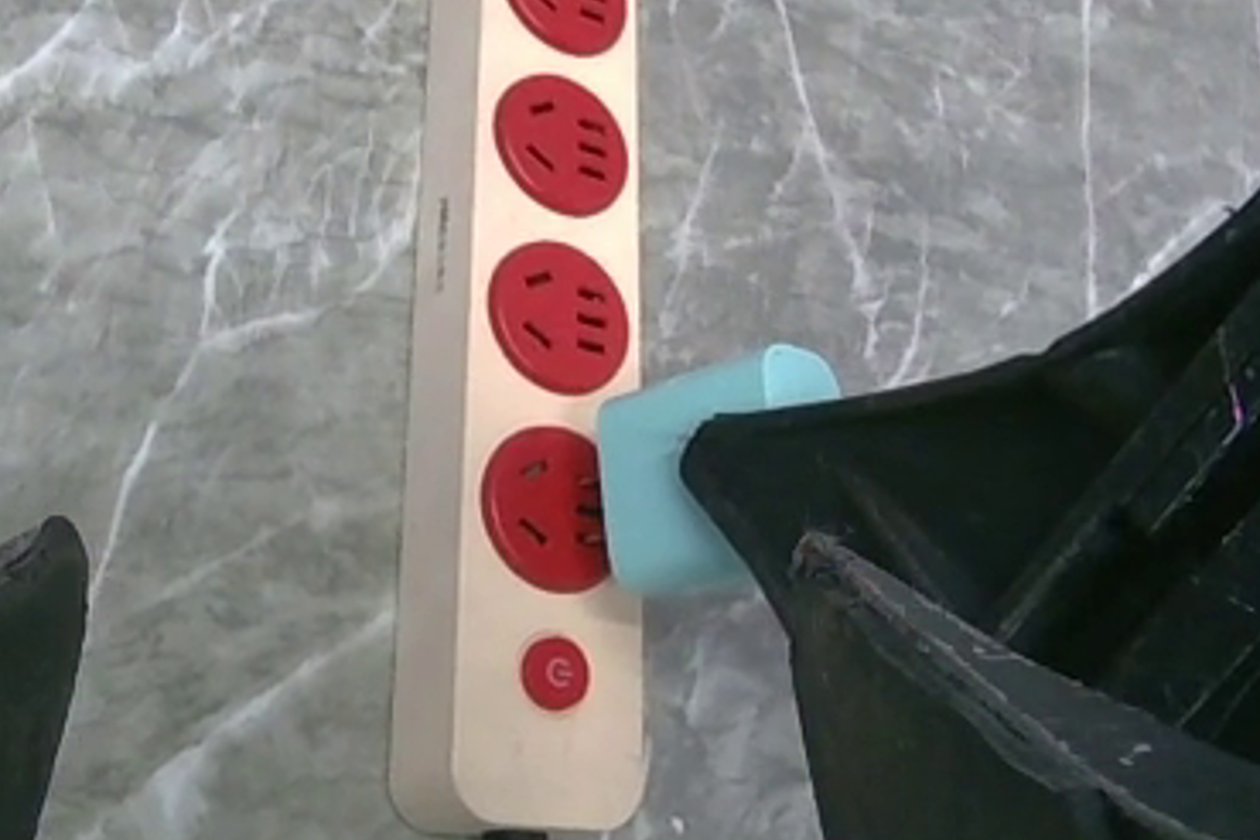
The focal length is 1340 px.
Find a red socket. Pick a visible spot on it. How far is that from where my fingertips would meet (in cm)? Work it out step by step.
Where the fingertips would meet: at (433, 567), depth ≈ 14.9 cm
Red socket: at (544, 507), depth ≈ 28.3 cm
Forward = object depth - fingertip depth = 28.3 - 14.9 = 13.4 cm
Right of the fingertips ≈ 1.8 cm
Down from the fingertips ≈ 0.3 cm
Total distance = sqrt(forward^2 + right^2 + down^2) = sqrt(13.4^2 + 1.8^2 + 0.3^2) = 13.5 cm
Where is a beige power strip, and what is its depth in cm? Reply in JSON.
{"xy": [466, 435], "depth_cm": 28.2}
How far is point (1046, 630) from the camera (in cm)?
17.8
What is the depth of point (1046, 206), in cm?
45.9
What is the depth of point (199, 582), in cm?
27.4
